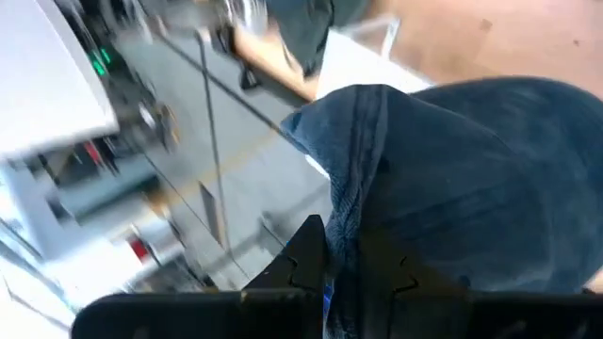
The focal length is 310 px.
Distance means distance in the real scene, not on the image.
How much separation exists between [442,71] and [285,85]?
14.04 inches

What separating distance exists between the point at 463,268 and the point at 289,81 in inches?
24.00

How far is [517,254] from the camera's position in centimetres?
11.6

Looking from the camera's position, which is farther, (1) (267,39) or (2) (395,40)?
(1) (267,39)

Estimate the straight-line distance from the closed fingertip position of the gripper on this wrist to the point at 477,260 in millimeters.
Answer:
54

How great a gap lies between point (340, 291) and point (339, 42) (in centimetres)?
34.0

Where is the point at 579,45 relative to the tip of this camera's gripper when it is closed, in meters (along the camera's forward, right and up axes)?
(0.200, 0.272, 0.149)

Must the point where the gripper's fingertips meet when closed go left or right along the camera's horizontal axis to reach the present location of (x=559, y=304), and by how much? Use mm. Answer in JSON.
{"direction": "right", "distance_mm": 19}

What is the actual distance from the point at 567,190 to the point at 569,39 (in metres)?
0.270

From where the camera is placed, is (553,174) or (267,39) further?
(267,39)

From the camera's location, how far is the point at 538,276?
0.119m

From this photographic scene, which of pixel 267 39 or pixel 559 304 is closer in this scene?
pixel 559 304

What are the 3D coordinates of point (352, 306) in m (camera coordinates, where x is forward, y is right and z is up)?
(0.084, 0.014, -0.037)

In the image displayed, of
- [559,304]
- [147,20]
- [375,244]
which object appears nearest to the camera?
[559,304]

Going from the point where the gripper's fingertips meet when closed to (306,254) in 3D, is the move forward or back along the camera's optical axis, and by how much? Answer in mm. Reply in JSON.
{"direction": "back", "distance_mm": 36}

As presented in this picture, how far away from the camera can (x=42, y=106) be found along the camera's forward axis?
39.3cm

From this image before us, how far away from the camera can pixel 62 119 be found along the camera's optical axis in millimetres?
418

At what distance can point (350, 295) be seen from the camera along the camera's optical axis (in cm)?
8.4

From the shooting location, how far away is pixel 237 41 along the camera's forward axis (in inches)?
28.96

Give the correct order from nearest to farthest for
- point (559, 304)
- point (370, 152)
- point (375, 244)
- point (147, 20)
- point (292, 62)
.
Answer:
point (559, 304)
point (375, 244)
point (370, 152)
point (147, 20)
point (292, 62)

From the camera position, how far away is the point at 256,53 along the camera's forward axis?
2.307 feet

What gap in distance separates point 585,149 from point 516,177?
5.5cm

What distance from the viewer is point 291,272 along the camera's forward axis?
6.5 cm

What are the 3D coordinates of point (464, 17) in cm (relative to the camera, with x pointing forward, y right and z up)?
(37.1, 19.8, 19.1)

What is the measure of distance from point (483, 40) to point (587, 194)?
291 mm

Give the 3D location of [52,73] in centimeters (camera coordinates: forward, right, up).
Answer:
(37.5, -31.3, 12.3)

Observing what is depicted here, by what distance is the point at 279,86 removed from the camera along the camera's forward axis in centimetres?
69.0
